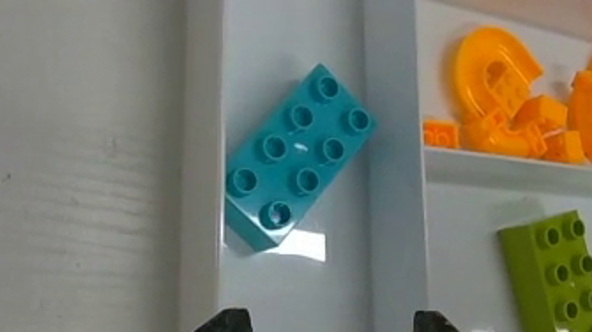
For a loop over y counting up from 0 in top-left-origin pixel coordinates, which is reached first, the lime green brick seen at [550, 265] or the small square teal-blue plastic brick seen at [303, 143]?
The small square teal-blue plastic brick.

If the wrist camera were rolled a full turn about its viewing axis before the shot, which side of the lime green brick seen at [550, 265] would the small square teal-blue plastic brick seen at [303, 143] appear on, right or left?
Left.

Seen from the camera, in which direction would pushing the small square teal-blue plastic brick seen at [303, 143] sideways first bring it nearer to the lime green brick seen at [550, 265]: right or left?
Right.

